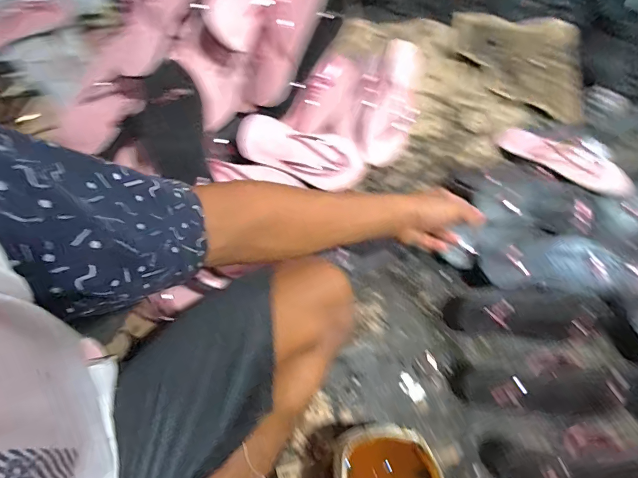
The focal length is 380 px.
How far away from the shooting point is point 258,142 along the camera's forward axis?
0.569 meters

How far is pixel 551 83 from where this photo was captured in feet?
2.651

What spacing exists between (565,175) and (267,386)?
0.632m

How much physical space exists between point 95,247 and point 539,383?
624 millimetres

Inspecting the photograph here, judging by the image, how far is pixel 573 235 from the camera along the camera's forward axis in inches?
24.74

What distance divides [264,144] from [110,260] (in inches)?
15.34

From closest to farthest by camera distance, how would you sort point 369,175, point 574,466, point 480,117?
1. point 574,466
2. point 369,175
3. point 480,117

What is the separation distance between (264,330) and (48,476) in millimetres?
232

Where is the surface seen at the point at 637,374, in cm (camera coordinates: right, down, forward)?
(47.7, 20.3, 56.1)

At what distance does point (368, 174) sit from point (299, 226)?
348 millimetres

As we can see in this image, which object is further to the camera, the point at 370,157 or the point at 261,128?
the point at 370,157

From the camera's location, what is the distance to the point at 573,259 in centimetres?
60.9

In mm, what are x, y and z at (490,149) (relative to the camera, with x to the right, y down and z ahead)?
(340, -177, 749)

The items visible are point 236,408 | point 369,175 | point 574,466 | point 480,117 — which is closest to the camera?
point 236,408

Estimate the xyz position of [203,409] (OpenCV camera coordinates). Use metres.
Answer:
(-0.126, 0.186, 0.413)

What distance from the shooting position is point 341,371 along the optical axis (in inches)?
23.10

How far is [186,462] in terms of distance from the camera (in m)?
0.404

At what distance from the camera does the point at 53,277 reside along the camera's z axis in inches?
7.57

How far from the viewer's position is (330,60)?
2.002ft

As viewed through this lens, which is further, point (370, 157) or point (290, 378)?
point (370, 157)

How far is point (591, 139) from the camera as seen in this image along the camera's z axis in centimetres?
77.2

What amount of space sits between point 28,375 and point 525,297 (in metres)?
0.624

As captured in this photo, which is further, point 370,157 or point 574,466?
point 370,157
